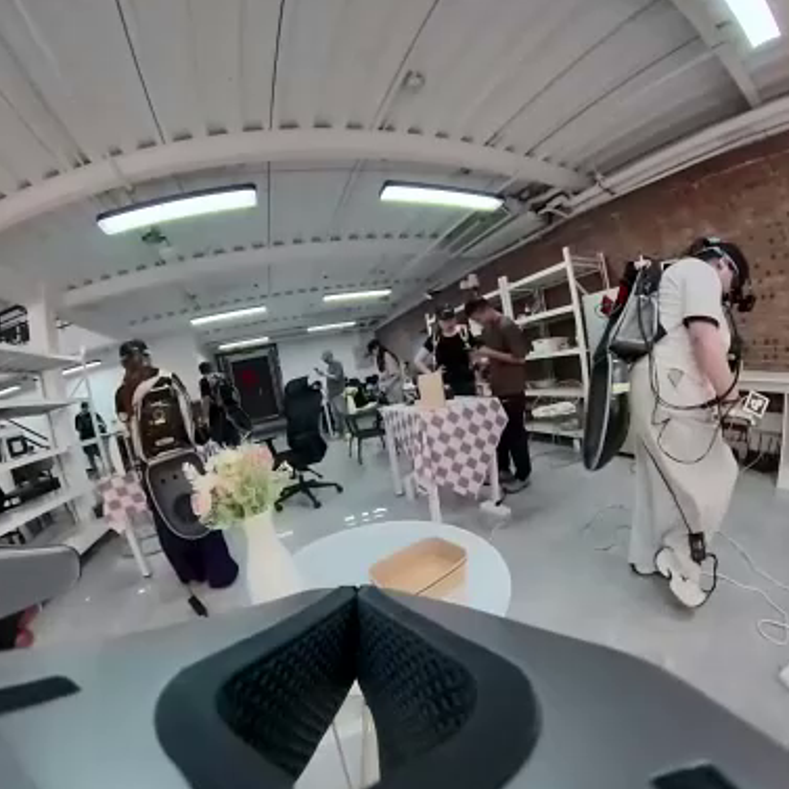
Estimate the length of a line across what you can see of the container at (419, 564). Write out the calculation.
Physical size ≈ 15.2 cm
Opposite edges: (378, 563), (466, 570)
Apparent size = √((466 - 378)² + (570 - 563)²) = 88 px
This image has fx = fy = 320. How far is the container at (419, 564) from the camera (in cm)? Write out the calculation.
Depth = focal length · physical size / apparent size = 320 · 15.2 / 88 = 55.3 cm
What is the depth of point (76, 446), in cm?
285.4
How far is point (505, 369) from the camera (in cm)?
209.4
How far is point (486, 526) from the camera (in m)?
1.846
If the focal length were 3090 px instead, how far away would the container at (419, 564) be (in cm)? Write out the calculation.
Depth = focal length · physical size / apparent size = 3090 · 15.2 / 88 = 533.7 cm
